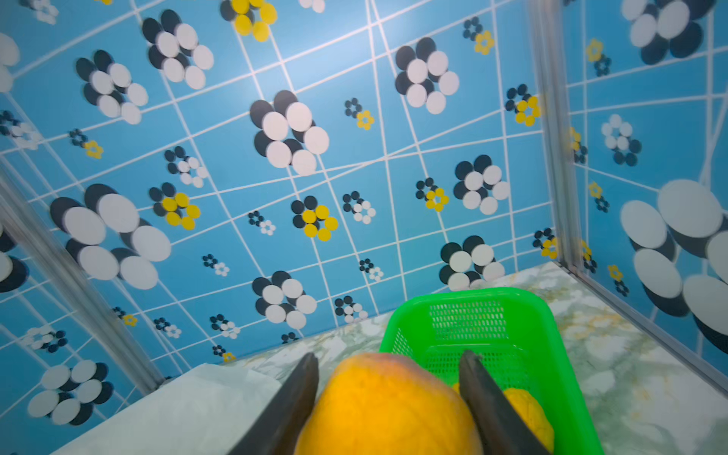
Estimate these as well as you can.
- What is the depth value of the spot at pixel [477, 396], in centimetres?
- approximately 7.5 cm
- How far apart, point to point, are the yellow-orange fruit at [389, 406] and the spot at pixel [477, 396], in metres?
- approximately 0.026 m
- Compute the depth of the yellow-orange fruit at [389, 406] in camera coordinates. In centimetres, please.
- approximately 6.9 cm
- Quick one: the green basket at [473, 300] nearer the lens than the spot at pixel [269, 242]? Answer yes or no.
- yes
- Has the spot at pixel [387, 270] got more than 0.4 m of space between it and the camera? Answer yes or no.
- yes
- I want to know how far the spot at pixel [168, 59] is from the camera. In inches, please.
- approximately 20.3 in
